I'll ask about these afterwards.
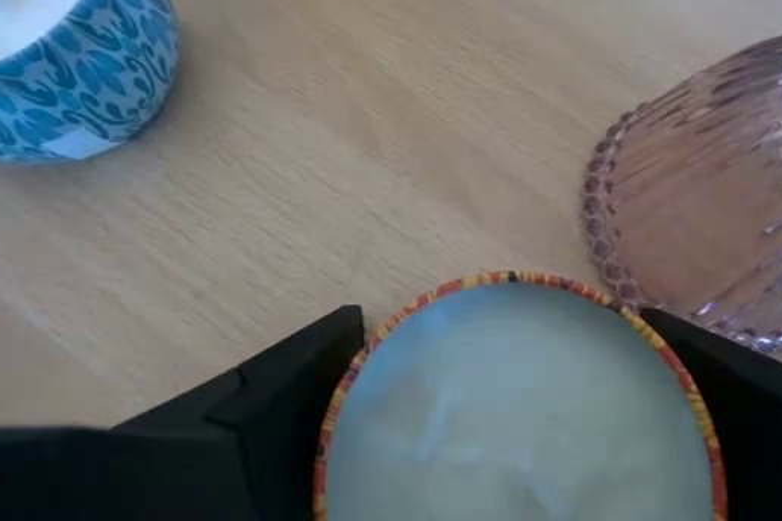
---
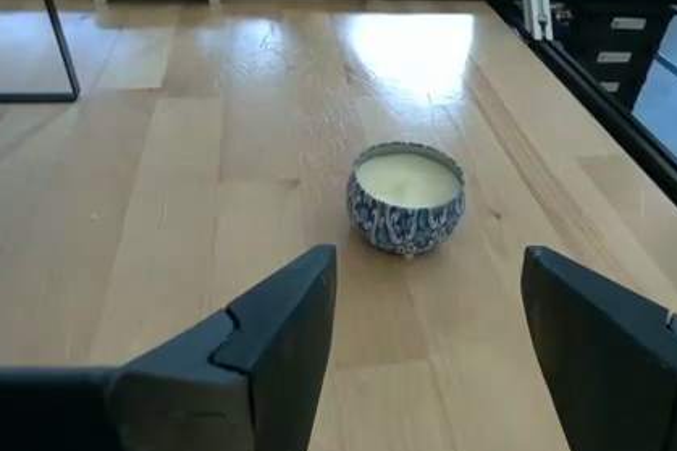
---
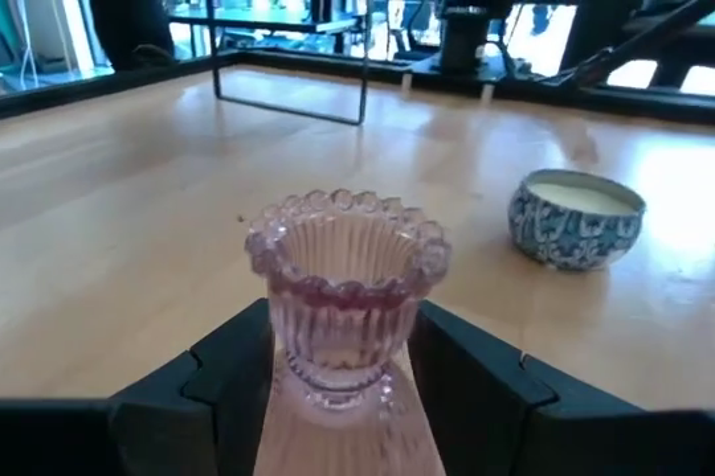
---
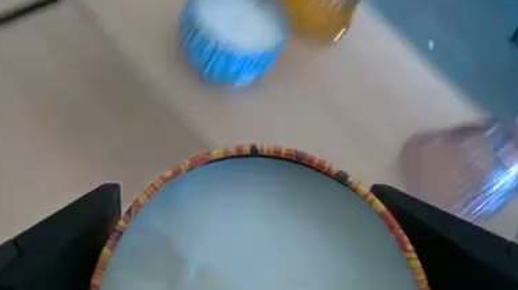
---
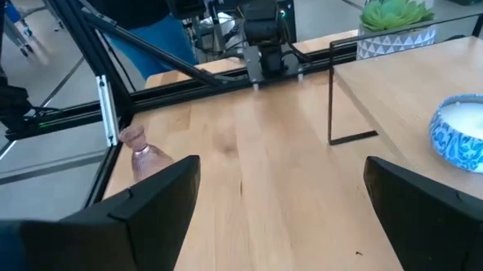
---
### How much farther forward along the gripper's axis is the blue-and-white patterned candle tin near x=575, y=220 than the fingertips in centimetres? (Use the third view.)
10.3

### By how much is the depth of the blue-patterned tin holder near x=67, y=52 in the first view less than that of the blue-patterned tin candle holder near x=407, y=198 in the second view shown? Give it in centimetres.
17.1

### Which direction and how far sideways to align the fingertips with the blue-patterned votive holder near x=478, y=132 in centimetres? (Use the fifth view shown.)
14.2 to the right

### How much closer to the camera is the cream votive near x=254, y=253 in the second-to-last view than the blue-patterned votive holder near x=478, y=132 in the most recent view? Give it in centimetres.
10.5

